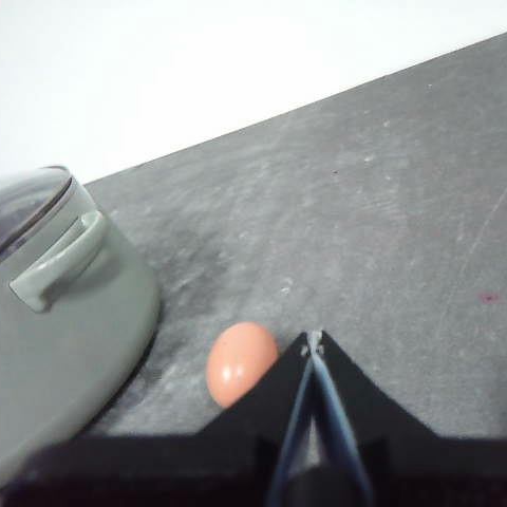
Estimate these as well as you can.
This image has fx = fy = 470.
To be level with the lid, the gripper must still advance 29.8 centimeters.
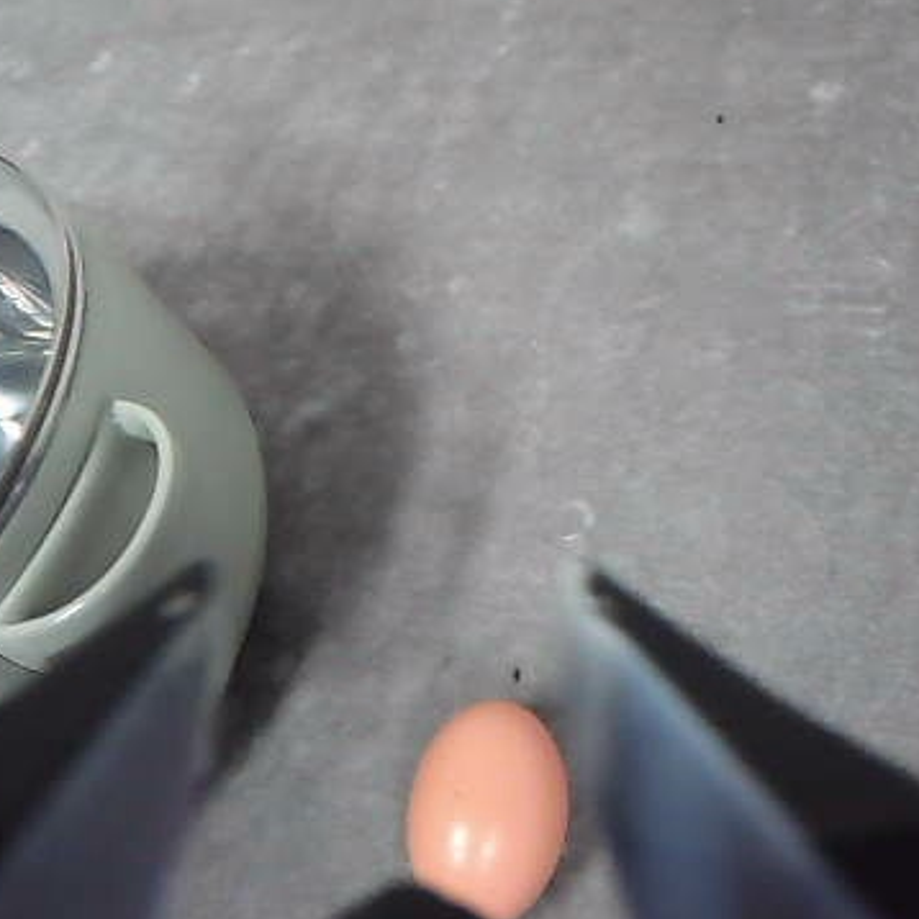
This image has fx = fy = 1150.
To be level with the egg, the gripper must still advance 12.7 centimeters.
